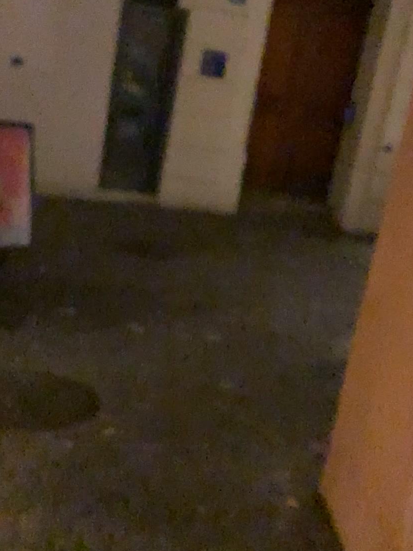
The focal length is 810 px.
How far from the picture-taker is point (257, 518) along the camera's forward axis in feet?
10.9

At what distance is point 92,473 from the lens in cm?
345

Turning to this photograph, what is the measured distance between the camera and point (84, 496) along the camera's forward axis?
10.7 ft

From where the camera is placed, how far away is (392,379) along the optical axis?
2885 millimetres

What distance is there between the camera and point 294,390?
4736 mm

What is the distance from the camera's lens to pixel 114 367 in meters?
4.61

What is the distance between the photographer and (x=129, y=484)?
341cm

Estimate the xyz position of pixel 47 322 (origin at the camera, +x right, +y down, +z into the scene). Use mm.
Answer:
(-980, 288, 5035)

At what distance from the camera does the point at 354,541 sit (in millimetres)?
3047

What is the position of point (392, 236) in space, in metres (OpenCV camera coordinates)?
(0.70, -0.15, 3.04)

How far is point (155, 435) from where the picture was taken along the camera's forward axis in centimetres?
389
